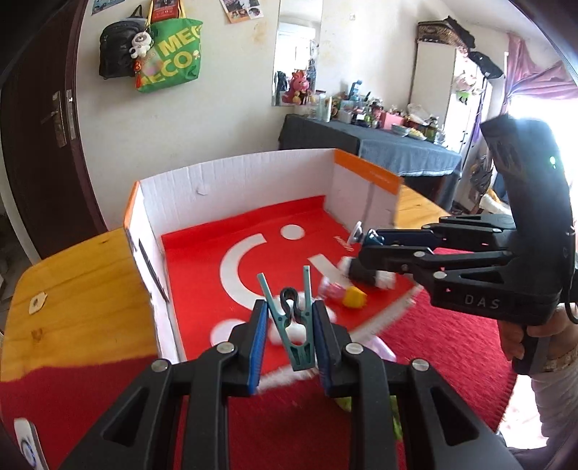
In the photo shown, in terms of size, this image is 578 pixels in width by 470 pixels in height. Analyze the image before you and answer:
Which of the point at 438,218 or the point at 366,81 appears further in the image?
the point at 366,81

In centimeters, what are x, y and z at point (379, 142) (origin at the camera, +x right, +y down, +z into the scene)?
(33.8, -40.8, 71.6)

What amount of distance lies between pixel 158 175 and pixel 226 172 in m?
0.07

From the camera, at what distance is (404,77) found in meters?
1.09

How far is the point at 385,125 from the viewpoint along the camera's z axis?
1.03 metres

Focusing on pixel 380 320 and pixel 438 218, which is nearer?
pixel 380 320

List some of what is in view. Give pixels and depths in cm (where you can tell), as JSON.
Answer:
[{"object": "teal clothespin", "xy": [293, 325]}, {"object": "cardboard box", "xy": [231, 181], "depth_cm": 23.2}]

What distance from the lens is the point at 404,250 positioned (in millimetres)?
110

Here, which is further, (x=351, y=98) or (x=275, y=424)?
(x=351, y=98)

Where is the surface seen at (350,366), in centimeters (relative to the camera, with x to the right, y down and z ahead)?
(1.9, 3.6, 6.1)

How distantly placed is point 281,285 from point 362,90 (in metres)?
1.42

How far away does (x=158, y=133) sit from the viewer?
799 millimetres

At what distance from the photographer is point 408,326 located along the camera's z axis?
0.595 feet

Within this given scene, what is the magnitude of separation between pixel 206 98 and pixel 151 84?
0.29 m

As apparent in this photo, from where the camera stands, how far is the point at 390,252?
0.12 m

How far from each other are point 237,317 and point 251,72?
1.11 metres

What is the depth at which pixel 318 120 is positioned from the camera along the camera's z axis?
3.017 feet

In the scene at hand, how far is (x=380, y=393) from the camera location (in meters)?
0.04
